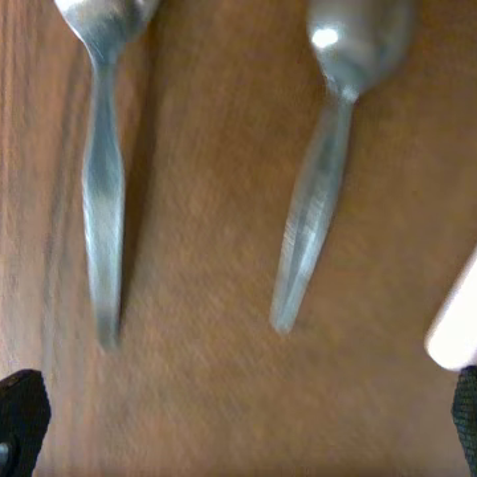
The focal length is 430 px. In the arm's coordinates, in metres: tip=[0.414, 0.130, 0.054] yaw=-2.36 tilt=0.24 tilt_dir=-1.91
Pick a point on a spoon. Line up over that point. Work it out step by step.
Spoon: pixel (357, 28)
Going straight down, the gripper lands at: (212, 272)
Error right in the picture: about 0.048 m
Error up in the picture: about 0.081 m
Picture right, in the arm's axes = (cos(yaw), sin(yaw)) = (cos(-2.36), sin(-2.36)) = (-0.710, -0.704)
Picture up, in the arm's axes = (-sin(yaw), cos(yaw)) = (0.704, -0.710)
Move = error right * picture right + error up * picture up = 0.048 * (-0.710, -0.704) + 0.081 * (0.704, -0.710) = (0.023, -0.091) m
Goal = tip + move = (0.414, 0.130) + (0.023, -0.091) = (0.437, 0.039) m
Distance to move = sqrt(0.023^2 + (-0.091)^2) = 0.094 m
Lined up already (within 0.02 m)? 0.094 >= 0.02, so no
